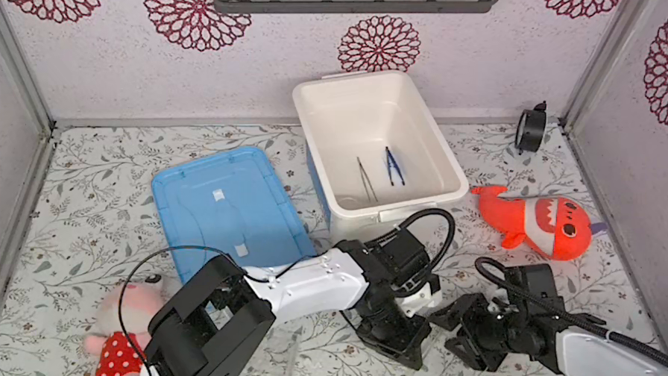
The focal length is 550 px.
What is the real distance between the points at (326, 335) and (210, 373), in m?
0.43
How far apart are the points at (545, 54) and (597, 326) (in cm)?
68.9
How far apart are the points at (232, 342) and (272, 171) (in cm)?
64.7
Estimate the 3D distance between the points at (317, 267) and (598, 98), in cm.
88.0
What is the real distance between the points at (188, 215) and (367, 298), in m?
0.48
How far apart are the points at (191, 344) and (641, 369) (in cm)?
43.3
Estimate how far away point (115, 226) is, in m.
1.07
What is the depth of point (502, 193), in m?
1.12
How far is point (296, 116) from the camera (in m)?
1.02
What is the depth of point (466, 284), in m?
0.99
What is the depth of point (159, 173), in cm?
115.2
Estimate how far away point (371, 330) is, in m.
0.80
